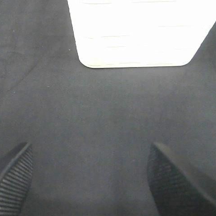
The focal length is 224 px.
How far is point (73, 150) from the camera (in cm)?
34.0
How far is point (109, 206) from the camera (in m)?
0.297
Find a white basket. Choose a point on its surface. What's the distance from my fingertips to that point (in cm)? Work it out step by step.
Where the fingertips would meet: at (90, 158), depth: about 12.0 cm
White basket: at (144, 35), depth: about 35.1 cm
Ahead = object depth - fingertip depth = 35.1 - 12.0 = 23.1 cm
Right of the fingertips: about 8.5 cm
Down from the fingertips: about -13.1 cm
Straight-line distance = sqrt(ahead^2 + right^2 + down^2) = sqrt(23.1^2 + 8.5^2 + (-13.1)^2) = 27.9 cm
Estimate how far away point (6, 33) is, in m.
0.484
